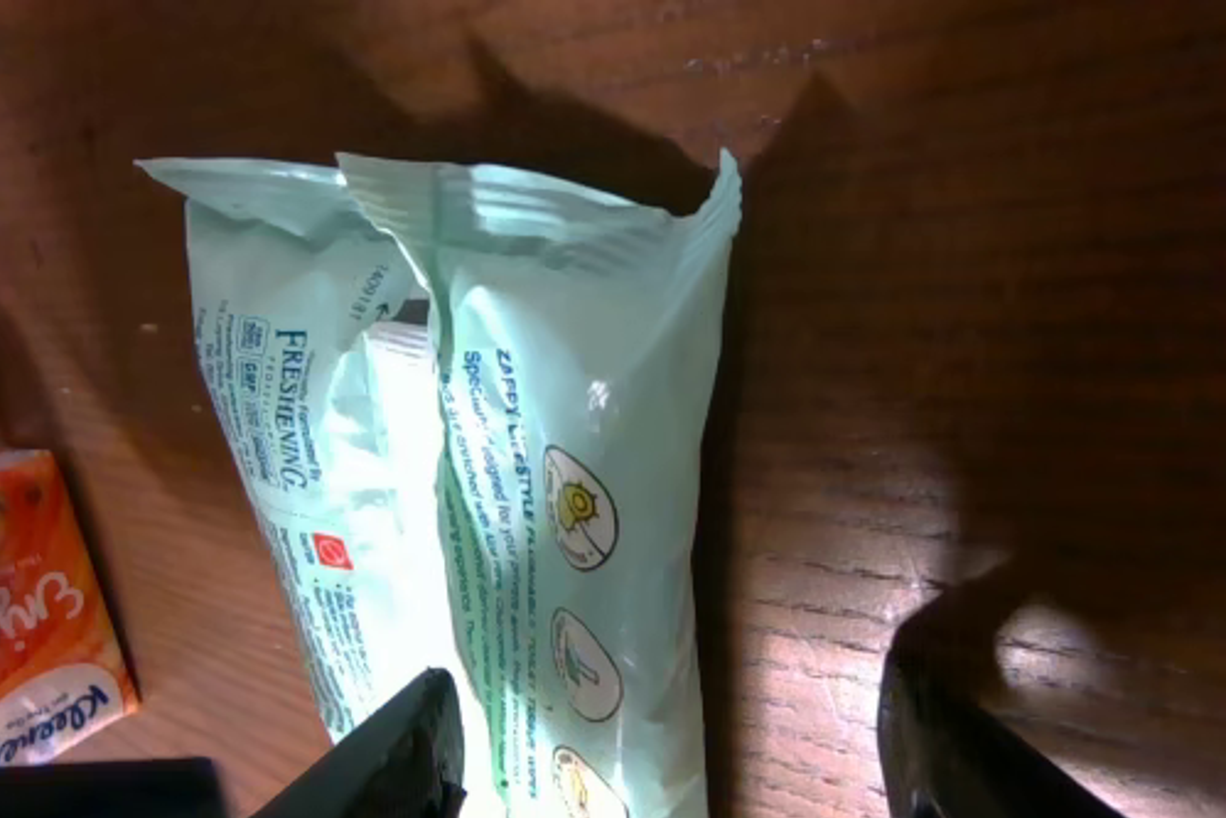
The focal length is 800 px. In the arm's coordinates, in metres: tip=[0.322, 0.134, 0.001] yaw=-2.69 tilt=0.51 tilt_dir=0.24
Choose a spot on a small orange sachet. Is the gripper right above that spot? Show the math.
Small orange sachet: pixel (6, 684)
Where the gripper would land: (654, 731)
Error right in the image ≈ -0.163 m
Error up in the image ≈ -0.047 m (as if seen from straight overhead; perspective puts the point's pixel above the landing spot)
Image right, in the arm's axes = (cos(yaw), sin(yaw)) = (cos(-2.69), sin(-2.69)) = (-0.900, -0.436)
Image up, in the arm's axes = (-sin(yaw), cos(yaw)) = (0.436, -0.900)
Move = error right × image right + error up × image up = -0.163 × (-0.900, -0.436) + (-0.047) × (0.436, -0.900) = (0.126, 0.113) m
Goal = tip + move = (0.322, 0.134) + (0.126, 0.113) = (0.448, 0.247) m
Distance to move = √(0.126² + 0.113²) = 0.169 m
Lined up (within 0.02 m)? 0.169 ≥ 0.02, so no
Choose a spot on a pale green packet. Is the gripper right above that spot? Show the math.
Pale green packet: pixel (573, 278)
Where the gripper would land: (654, 731)
Error right in the image ≈ -0.008 m
Error up in the image ≈ 0.053 m
Image right, in the arm's axes = (cos(yaw), sin(yaw)) = (cos(-2.69), sin(-2.69)) = (-0.900, -0.436)
Image up, in the arm's axes = (-sin(yaw), cos(yaw)) = (0.436, -0.900)
Move = error right × image right + error up × image up = -0.008 × (-0.900, -0.436) + 0.053 × (0.436, -0.900) = (0.030, -0.044) m
Goal = tip + move = (0.322, 0.134) + (0.030, -0.044) = (0.352, 0.090) m
Distance to move = √(0.030² + (-0.044)²) = 0.053 m
Lined up (within 0.02 m)? 0.053 ≥ 0.02, so no
